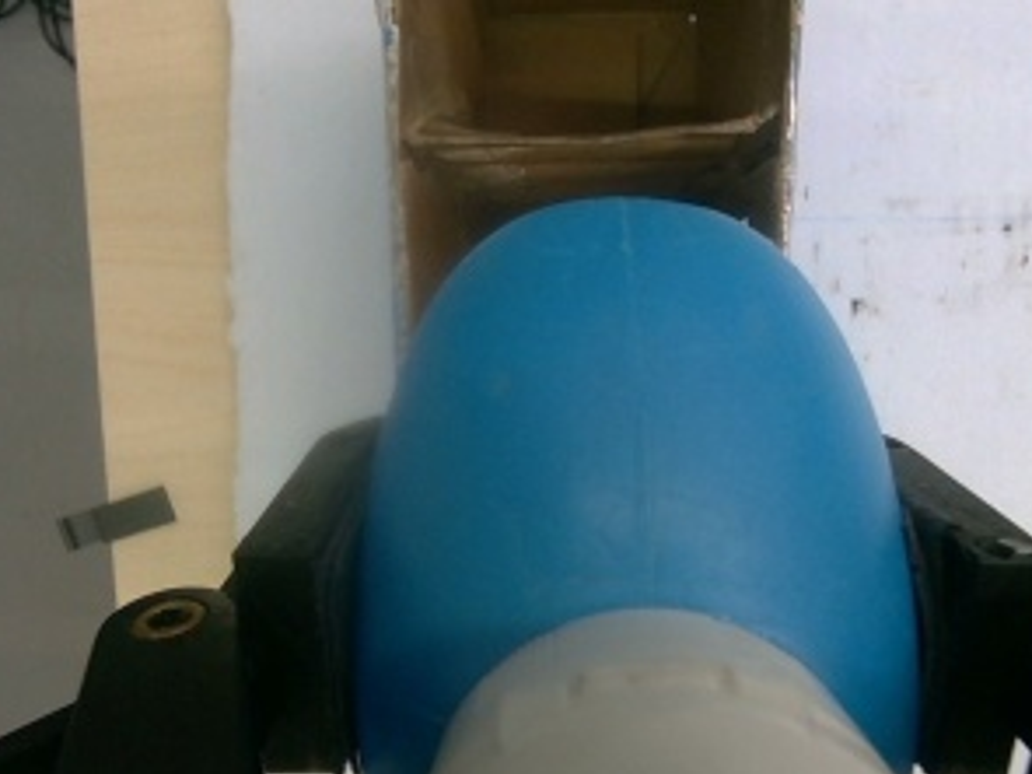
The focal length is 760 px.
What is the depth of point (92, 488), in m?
1.08
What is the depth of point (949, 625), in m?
0.08
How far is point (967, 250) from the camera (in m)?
0.35
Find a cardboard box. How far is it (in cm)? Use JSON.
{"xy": [589, 96], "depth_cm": 35.0}
